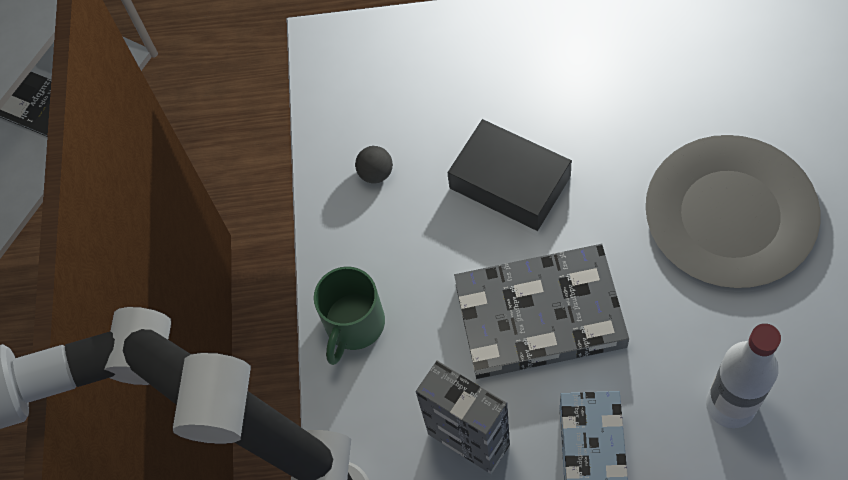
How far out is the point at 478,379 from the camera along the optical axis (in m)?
1.438

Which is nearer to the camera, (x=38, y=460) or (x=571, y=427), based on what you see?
(x=38, y=460)

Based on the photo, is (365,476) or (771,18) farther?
(771,18)

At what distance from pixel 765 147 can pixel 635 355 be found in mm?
336

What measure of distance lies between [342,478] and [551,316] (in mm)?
355

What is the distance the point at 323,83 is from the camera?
1645mm

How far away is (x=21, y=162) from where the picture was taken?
244.6cm

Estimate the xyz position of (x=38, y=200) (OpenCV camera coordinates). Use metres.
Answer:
(-0.800, -0.082, 2.404)

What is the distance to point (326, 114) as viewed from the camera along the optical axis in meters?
1.622

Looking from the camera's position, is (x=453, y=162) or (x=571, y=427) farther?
(x=453, y=162)

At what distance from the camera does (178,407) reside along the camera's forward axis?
1.023 m

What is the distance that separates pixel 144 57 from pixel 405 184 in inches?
46.46

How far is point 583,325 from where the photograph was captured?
142.3 cm

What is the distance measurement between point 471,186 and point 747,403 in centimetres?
44.7

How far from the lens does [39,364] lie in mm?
1190

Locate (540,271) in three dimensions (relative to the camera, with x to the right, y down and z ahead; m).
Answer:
(0.147, 0.040, 1.458)

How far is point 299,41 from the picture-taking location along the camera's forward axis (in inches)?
66.10
